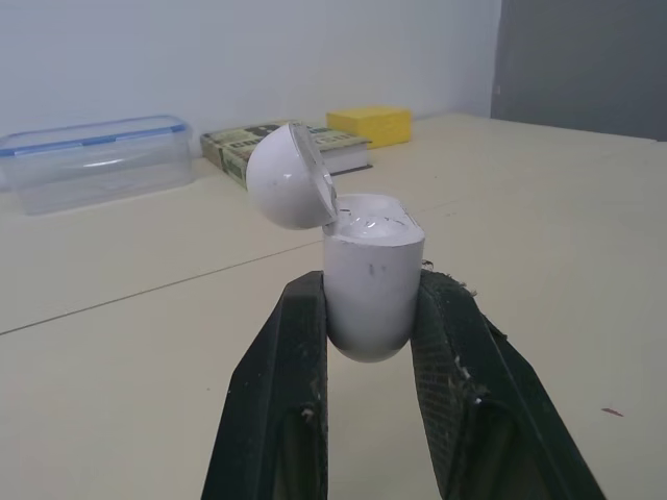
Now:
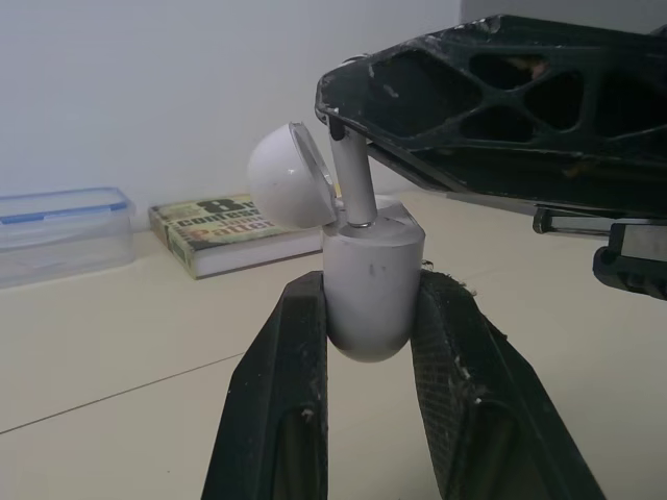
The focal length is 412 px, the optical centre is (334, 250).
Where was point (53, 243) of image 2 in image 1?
[124, 163]
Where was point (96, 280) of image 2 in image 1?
[164, 197]
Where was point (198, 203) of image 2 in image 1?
[246, 129]
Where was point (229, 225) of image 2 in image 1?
hidden
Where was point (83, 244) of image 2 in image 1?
[150, 164]
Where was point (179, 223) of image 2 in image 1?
[232, 145]
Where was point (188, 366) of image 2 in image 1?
[257, 255]
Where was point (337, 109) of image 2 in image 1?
moved
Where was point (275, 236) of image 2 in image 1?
[323, 153]
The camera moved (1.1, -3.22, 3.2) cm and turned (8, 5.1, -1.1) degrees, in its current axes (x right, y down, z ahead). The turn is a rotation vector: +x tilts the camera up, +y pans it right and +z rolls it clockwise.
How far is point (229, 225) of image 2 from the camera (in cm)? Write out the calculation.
Match in image 1: hidden, so can't triangulate
Estimated depth ~ 50.1 cm
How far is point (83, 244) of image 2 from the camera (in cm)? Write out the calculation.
Match in image 1: (150, 164)
Lens distortion: small
With the camera's turn undone = (150, 164) rotated by (-8, -5.1, 1.1) degrees = (110, 216)
Parallax in y = 216 - 244 = -28 px
Pixels from centre = 216 - 250 = -34 px
Depth = (focal length * move down - pixels from centre * move ahead) / parallax = (412 * (-3.22) - (-34) * 3.2) / (-28) = (-1326.64 - (-108.8)) / (-28) = -1217.84 / (-28) = 43.5 cm
